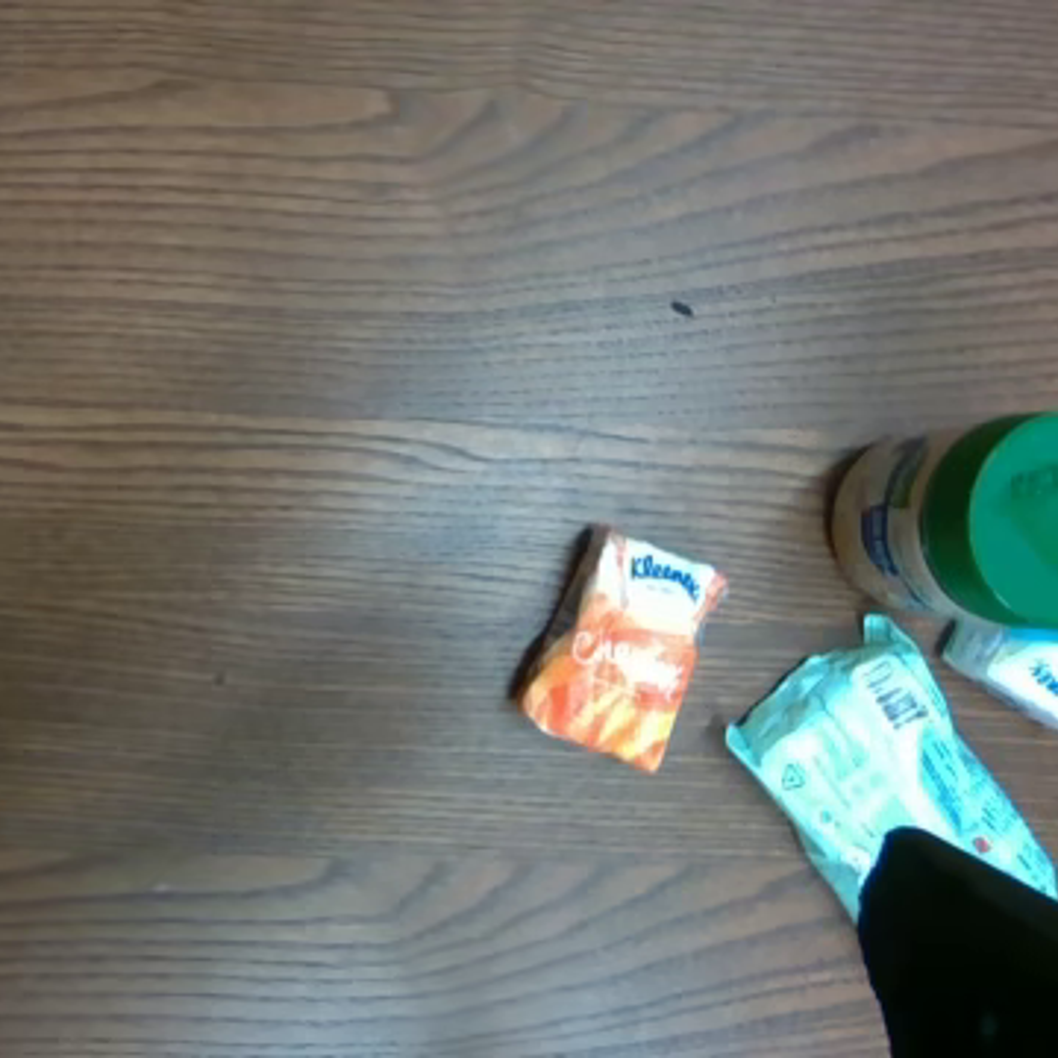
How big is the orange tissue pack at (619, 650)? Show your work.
Physical size: about 7.2 cm
Opposite edges: (585, 744), (657, 549)
Apparent size = sqrt((657 - 585)^2 + (744 - 549)^2) = 208 px
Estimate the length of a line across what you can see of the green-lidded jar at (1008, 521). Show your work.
Physical size: about 6.1 cm
Opposite edges: (1008, 418), (1008, 624)
Apparent size = 624 - 418 = 206 px
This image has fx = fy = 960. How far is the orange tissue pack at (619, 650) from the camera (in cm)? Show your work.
Depth = focal length * physical size / apparent size = 960 * 7.2 / 208 = 33.2 cm
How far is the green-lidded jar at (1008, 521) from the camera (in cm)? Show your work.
Depth = focal length * physical size / apparent size = 960 * 6.1 / 206 = 28.4 cm
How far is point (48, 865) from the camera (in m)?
0.351
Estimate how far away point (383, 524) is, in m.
0.354
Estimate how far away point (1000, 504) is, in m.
0.277
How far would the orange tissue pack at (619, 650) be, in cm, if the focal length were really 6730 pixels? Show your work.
Depth = focal length * physical size / apparent size = 6730 * 7.2 / 208 = 233.0 cm
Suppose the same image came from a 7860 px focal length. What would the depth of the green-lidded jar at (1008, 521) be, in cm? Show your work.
Depth = focal length * physical size / apparent size = 7860 * 6.1 / 206 = 232.7 cm
